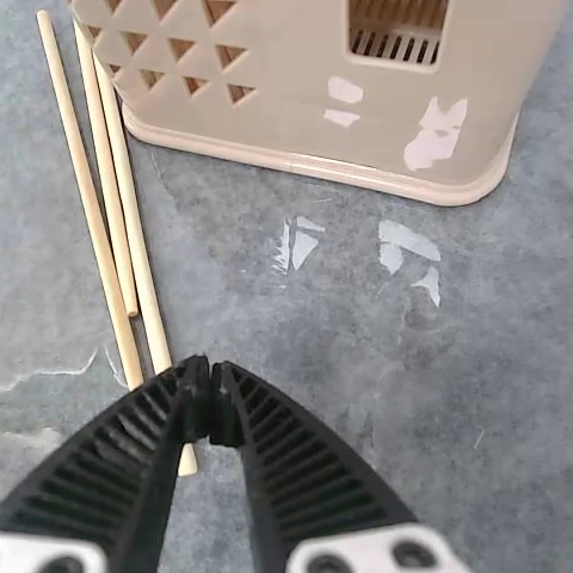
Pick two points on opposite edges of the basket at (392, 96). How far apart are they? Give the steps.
Physical size: about 13.3 cm
Edges: (124, 102), (522, 102)
Apparent size = 522 - 124 = 398 px
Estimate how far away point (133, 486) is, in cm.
8.9
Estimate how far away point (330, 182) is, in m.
0.197
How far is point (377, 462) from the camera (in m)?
0.158
